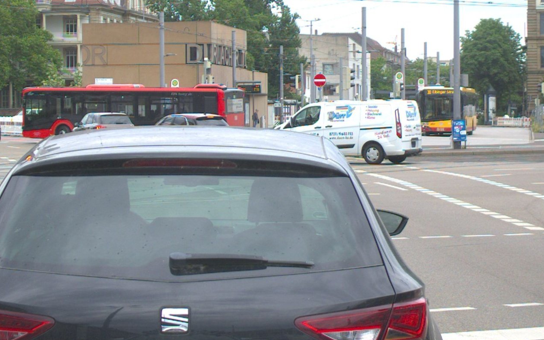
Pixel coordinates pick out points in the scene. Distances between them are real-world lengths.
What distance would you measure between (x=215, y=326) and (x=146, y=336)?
0.20 metres

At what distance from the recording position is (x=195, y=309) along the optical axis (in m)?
4.37

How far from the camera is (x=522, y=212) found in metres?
23.9

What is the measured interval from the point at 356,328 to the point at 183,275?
52 centimetres

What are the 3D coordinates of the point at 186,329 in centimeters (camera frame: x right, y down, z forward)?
(-24, 45, 423)

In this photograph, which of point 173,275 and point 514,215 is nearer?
point 173,275

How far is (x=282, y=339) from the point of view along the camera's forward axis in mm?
4209

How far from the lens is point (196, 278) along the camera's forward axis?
4268 millimetres

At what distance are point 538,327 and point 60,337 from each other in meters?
7.25

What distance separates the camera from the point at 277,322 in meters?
4.21

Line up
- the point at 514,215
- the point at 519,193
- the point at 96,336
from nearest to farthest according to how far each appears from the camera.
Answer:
1. the point at 96,336
2. the point at 514,215
3. the point at 519,193

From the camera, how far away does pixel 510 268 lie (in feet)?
50.7

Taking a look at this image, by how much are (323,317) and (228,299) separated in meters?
0.28

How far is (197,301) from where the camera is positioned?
14.0 ft

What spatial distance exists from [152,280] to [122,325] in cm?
22

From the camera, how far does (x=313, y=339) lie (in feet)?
13.8

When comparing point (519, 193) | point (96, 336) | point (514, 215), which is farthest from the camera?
point (519, 193)

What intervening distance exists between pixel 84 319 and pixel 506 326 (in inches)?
277

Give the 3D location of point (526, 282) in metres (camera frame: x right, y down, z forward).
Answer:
(2.40, 1.05, 13.97)

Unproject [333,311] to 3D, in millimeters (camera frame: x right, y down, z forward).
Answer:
(179, 411, 4327)

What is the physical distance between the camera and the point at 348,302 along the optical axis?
14.6 feet

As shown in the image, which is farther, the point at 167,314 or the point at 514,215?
the point at 514,215

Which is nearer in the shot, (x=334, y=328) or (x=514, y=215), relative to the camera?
(x=334, y=328)
